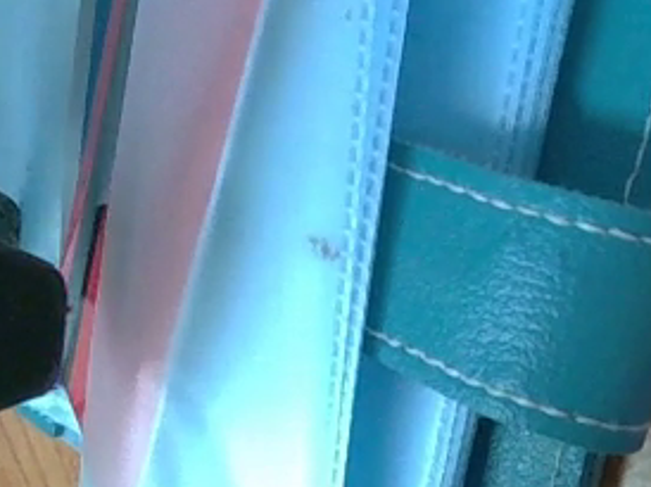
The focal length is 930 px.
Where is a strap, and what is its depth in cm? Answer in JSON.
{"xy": [526, 298], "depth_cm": 8.0}
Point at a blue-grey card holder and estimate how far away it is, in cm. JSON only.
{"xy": [485, 245], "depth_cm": 8.2}
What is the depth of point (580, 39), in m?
0.09
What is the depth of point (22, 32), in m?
0.15
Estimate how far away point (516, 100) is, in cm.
8.6
